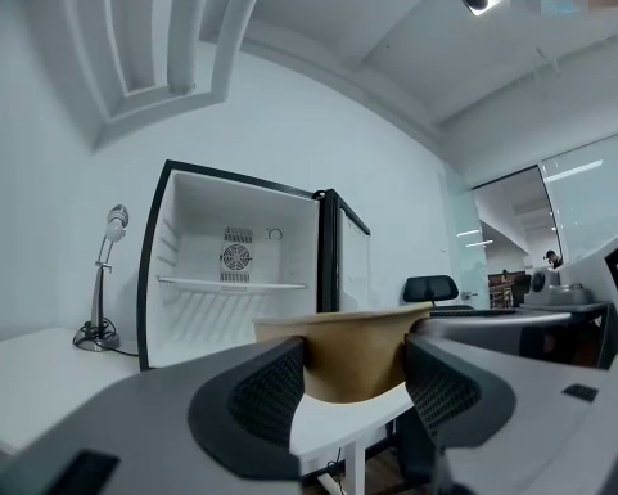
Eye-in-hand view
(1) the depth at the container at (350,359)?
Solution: Around 84 mm.
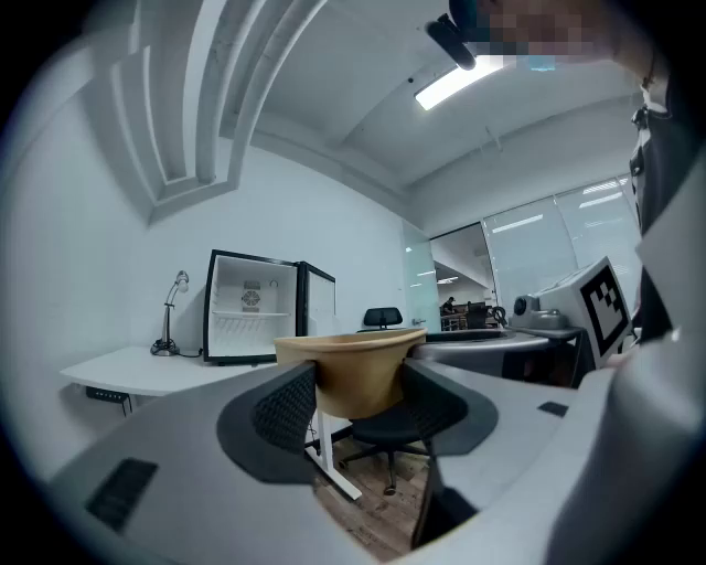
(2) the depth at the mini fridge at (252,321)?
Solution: Around 804 mm.
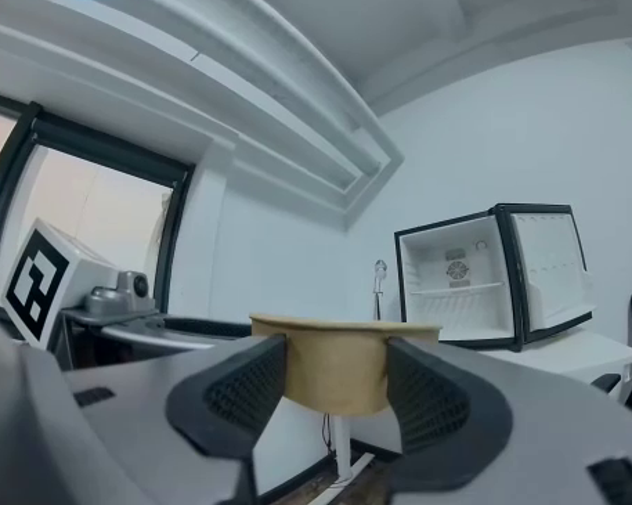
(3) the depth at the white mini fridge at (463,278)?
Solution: Around 783 mm.
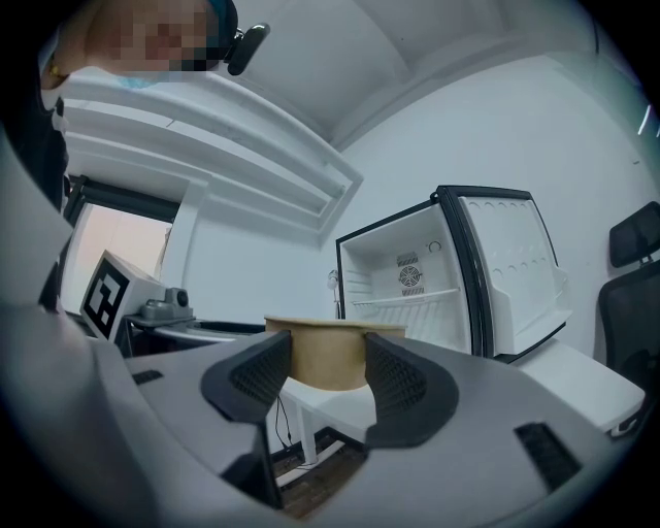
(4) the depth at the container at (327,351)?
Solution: Around 91 mm.
